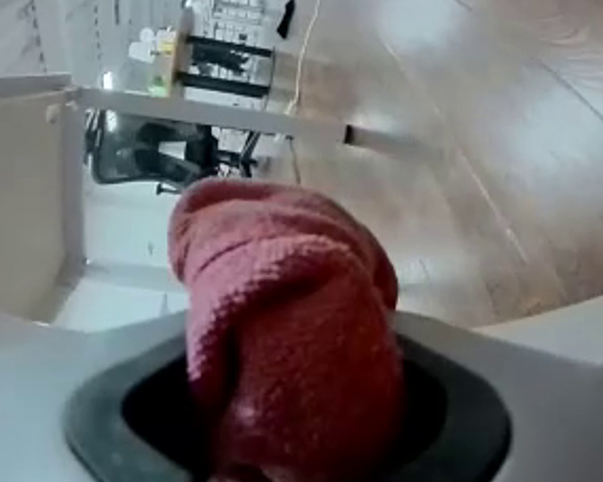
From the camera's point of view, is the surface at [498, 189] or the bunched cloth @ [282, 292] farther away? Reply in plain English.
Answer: The surface at [498, 189], it's more distant.
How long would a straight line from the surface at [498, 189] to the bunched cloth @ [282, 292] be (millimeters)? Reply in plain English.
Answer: Somewhere around 420 mm.
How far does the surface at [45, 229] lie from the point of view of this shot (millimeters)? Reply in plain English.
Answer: That's 667 mm.
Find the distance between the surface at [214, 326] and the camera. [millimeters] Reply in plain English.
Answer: 71 mm.
